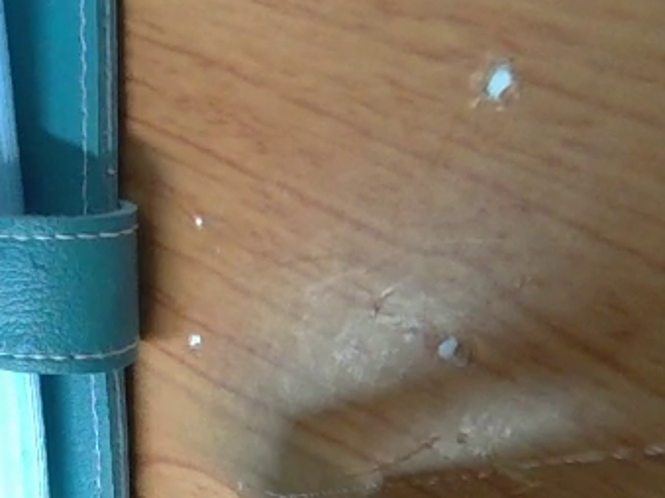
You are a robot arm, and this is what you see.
Query: If I drew a straight line from the point at column 405, row 242 to the point at column 511, row 120, how long would it be? Give it in centimeters.
Result: 1.7
Query: What is the distance between the point at column 444, row 355 and the point at column 222, row 487, measured point to point? Give it in centimeters.
Result: 4.1
Query: is the camera less than 20 cm away from the point at column 222, row 487
Result: yes
Query: which is nearer, the point at column 410, row 202 or the point at column 169, row 269
Result: point at column 410, row 202
Query: How far is the point at column 405, row 242 from me, looking through this camera? Give it in centimeters.
Result: 8.4
Query: Quick one: depth of the point at column 444, row 355? Give it in centimeters.
Result: 8.4
Query: I'm wondering how far the point at column 169, row 269 is from the point at column 410, row 202. Give it in centimeters.
Result: 3.8
